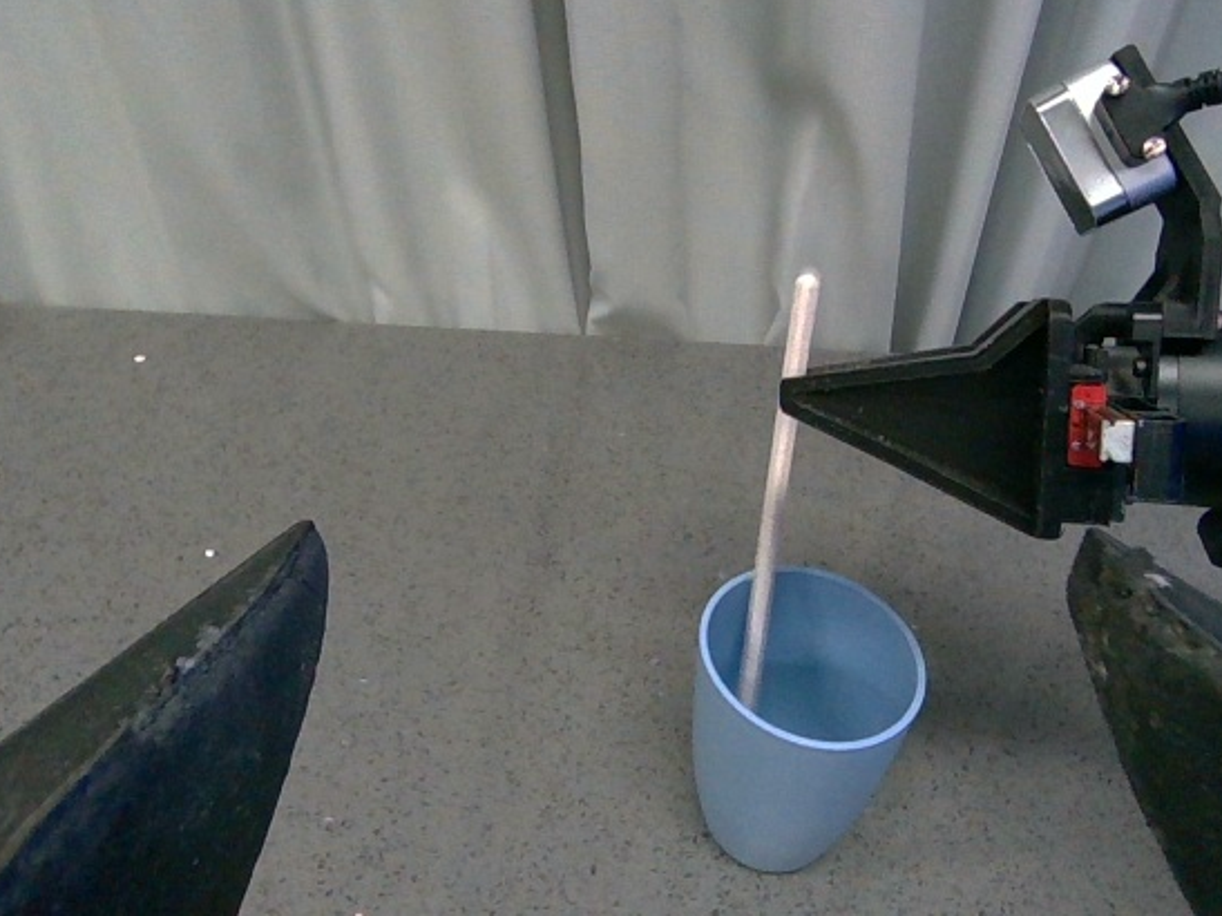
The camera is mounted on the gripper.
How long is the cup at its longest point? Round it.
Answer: Approx. 12 centimeters.
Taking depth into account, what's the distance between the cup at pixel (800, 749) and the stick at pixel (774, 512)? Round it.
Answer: Approx. 8 centimeters.
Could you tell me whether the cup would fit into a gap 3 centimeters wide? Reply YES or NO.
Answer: NO.
